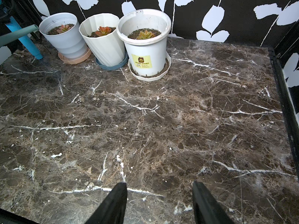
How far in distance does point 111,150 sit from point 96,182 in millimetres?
81

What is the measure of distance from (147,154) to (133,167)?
0.162 ft

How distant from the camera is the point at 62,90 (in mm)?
491

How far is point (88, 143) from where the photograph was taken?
382 millimetres

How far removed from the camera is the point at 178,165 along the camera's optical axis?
0.327 m

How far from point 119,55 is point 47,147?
364 millimetres

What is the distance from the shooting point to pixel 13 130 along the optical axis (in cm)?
42.8

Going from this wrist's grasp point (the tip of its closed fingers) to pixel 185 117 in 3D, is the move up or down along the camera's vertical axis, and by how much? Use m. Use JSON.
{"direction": "up", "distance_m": 0.038}

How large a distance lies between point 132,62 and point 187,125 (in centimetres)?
27.5

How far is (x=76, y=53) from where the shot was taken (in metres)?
0.521

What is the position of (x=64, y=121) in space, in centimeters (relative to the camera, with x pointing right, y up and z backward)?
(-27.2, -2.9, -42.6)

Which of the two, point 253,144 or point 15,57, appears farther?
point 15,57

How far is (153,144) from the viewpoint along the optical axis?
1.181 ft

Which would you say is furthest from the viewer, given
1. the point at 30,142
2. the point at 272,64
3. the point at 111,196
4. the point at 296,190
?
the point at 272,64

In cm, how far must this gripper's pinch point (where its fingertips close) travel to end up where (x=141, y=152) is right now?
26.7

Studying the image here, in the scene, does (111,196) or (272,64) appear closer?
(111,196)

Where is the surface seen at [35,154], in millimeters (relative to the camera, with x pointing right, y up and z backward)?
(-326, -115, -382)

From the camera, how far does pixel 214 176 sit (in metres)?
0.306

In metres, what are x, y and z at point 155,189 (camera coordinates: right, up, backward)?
(0.016, -0.179, -0.307)

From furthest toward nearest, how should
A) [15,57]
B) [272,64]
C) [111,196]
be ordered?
[15,57] → [272,64] → [111,196]

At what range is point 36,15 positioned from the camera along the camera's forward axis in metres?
0.721

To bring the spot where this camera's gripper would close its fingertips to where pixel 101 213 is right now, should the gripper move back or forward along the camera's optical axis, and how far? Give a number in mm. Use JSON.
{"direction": "back", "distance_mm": 31}

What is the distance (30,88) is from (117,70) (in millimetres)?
333

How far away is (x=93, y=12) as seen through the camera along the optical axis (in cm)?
63.4

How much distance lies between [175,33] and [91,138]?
0.555m

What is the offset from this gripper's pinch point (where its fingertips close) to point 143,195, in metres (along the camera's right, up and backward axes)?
(-0.021, -0.138, -0.210)
